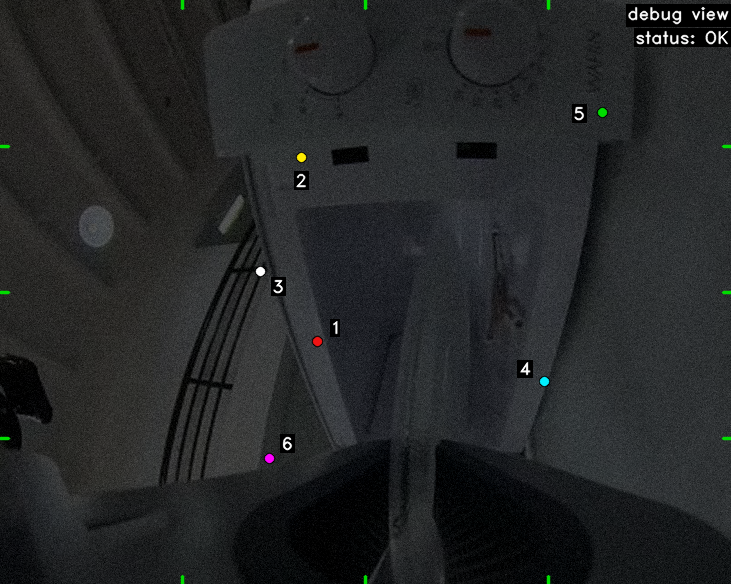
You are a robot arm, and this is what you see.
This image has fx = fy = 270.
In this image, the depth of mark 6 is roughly 2219 mm.
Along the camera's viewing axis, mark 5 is 92 mm out.
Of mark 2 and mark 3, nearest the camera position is mark 2.
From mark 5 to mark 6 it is 2833 mm.
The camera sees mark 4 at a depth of 205 mm.
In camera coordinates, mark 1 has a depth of 235 mm.
